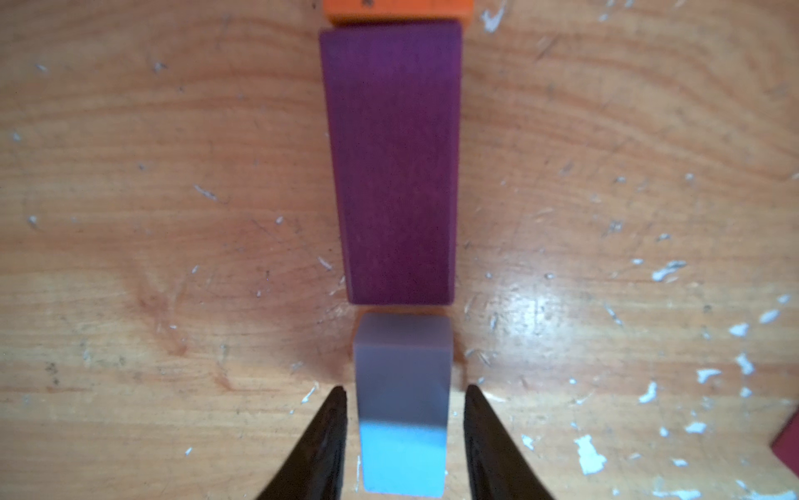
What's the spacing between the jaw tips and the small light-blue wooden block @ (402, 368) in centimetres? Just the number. 2.2
